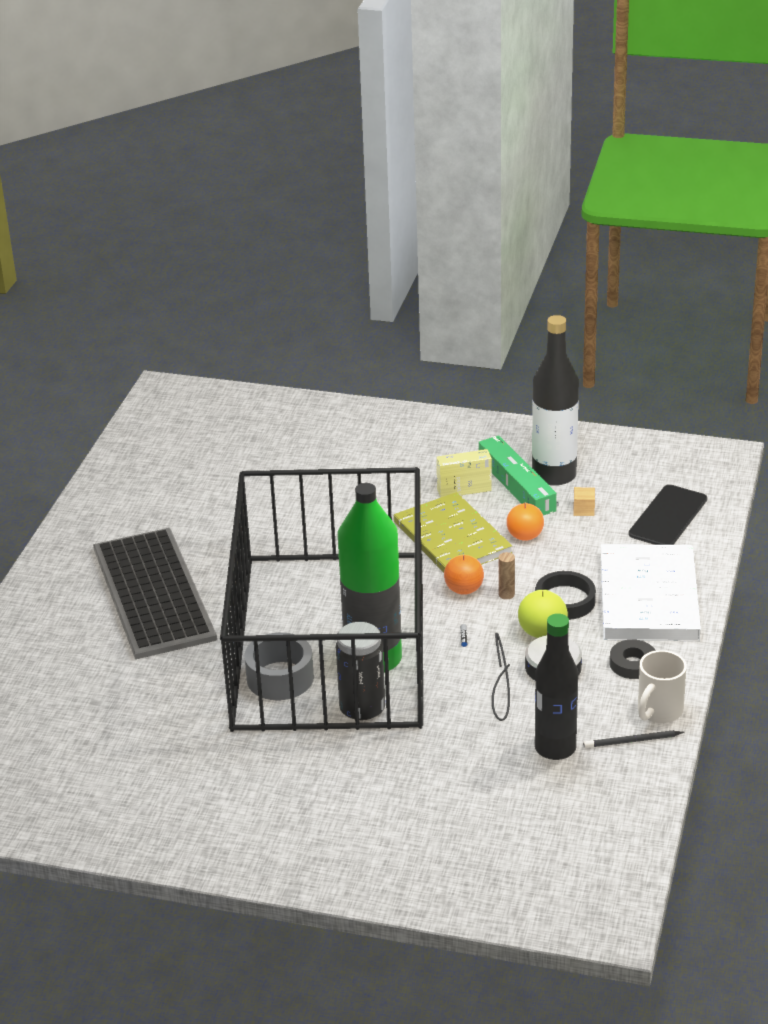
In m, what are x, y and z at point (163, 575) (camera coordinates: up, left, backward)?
(-0.101, 0.352, -3.341)

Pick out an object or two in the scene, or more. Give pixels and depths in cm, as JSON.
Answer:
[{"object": "bottle", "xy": [556, 694], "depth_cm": 291.4}, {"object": "box", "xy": [464, 473], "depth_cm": 349.7}]

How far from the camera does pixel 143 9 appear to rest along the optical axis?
6108 millimetres

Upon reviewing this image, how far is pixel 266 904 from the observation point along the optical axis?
277.8 cm

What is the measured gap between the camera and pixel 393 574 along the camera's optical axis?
10.056 ft

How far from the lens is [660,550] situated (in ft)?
10.954

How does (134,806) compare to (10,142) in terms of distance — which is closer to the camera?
(134,806)

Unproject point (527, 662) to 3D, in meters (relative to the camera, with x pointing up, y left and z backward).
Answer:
(-0.224, -0.214, -3.120)

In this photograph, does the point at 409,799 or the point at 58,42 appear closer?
the point at 409,799

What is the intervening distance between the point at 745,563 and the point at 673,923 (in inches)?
40.56

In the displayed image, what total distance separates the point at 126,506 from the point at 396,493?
45.6cm

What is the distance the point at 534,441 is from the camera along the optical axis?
3.513 metres

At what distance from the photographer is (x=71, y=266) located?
5473 mm

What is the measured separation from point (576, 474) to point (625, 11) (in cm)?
162.3

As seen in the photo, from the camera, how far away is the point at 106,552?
3396mm

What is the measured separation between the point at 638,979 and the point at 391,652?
2.238 feet

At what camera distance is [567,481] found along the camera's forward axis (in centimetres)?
354.0

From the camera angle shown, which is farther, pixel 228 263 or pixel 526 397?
pixel 228 263
